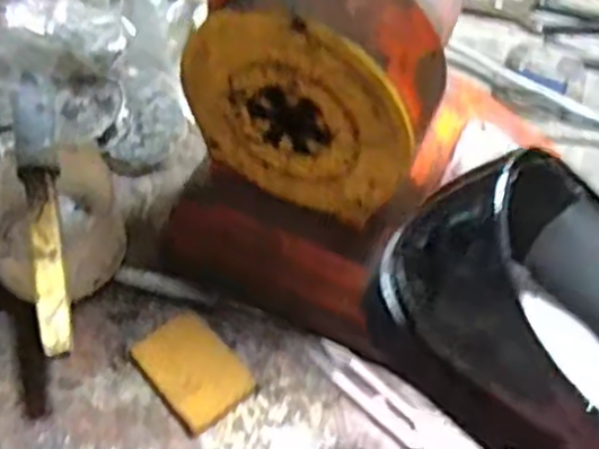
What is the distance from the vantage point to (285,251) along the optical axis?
0.48 meters

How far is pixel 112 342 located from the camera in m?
0.52

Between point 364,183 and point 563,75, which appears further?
point 563,75

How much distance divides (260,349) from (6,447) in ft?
0.55

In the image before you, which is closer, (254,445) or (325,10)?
(325,10)

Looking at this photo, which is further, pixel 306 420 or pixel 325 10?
pixel 306 420

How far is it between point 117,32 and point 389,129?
251 mm

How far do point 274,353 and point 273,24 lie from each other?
0.764 ft

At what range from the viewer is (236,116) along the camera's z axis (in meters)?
0.43

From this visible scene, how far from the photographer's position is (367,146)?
407 millimetres

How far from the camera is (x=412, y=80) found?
38.4 cm

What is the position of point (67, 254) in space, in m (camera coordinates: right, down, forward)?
(-0.142, 0.018, 0.480)

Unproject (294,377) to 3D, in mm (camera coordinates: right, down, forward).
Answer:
(-3, 99, 514)

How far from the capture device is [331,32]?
0.36 meters

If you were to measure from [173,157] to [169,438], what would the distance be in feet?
0.69

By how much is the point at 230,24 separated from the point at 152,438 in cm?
25.4

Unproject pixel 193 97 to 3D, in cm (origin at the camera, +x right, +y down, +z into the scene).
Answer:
(-5.9, -7.0, 43.6)

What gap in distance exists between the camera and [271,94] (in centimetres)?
40.8

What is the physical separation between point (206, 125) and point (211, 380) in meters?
0.16

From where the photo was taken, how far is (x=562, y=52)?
0.66 m

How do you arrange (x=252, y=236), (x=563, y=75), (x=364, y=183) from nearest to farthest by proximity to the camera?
1. (x=364, y=183)
2. (x=252, y=236)
3. (x=563, y=75)

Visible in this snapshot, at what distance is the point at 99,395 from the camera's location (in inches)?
19.43

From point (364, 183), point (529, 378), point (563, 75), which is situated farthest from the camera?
point (563, 75)
